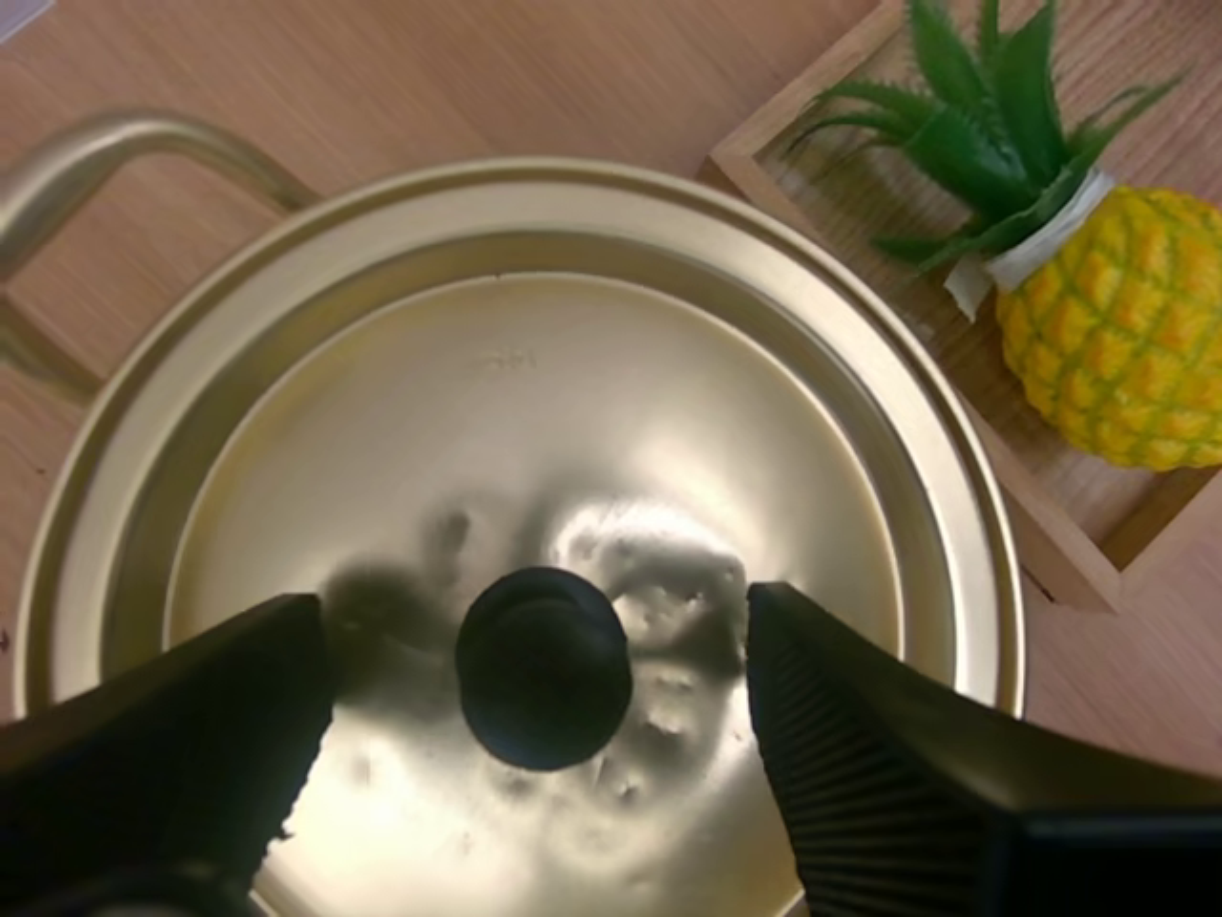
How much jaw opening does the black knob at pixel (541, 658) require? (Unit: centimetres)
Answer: 2.4 cm
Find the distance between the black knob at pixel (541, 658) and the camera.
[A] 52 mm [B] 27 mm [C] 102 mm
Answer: [C] 102 mm
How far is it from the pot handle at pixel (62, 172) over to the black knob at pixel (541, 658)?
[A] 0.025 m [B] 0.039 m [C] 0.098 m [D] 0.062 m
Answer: [C] 0.098 m
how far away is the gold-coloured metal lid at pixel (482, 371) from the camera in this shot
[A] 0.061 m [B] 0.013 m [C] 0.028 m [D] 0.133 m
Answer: [D] 0.133 m
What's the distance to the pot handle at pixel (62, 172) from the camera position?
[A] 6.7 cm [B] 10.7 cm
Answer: [B] 10.7 cm
